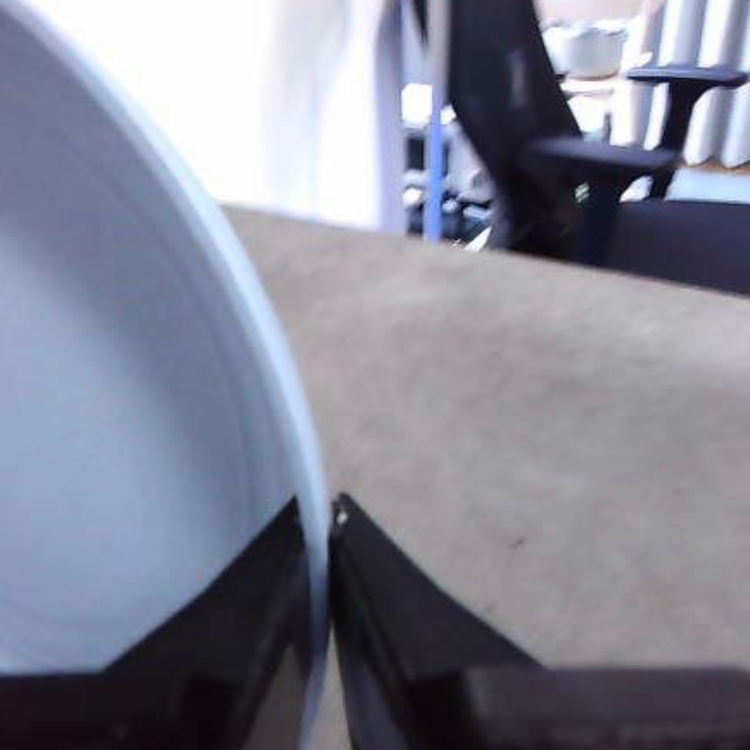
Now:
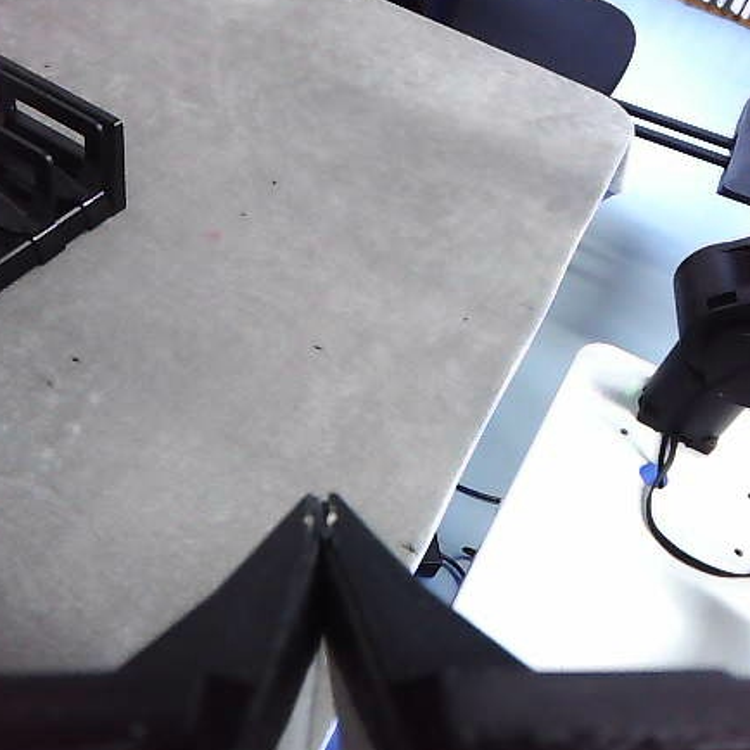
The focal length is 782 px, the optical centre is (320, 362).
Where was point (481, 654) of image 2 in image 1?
on the gripper
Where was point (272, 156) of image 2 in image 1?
[494, 501]
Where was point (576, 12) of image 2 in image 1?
[735, 224]
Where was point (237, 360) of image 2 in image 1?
out of view
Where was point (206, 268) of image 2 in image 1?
hidden
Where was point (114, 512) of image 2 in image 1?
out of view
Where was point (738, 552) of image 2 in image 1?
out of view
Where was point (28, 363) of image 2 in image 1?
out of view
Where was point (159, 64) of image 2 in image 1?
[324, 396]
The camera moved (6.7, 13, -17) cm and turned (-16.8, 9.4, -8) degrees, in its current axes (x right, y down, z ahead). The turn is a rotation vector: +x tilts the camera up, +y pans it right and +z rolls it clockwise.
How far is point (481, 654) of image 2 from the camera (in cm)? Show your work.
In image 1: it moves with the camera, so can't triangulate
Depth ≈ 8.2 cm
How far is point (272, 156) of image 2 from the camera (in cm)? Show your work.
In image 1: (494, 501)
Lens distortion: small
Without the rotation = (494, 501) rotated by (16.8, -9.4, 8) degrees = (357, 283)
Shift in y = 283 - 156 = 127 px
Pixels from centre = 283 - 362 = -79 px
Depth = (focal length · move down - pixels from centre · move ahead) / shift = (782 · 13 - (-79) · (-17)) / 127 = (10166 - 1343) / 127 = 8823 / 127 = 69.5 cm
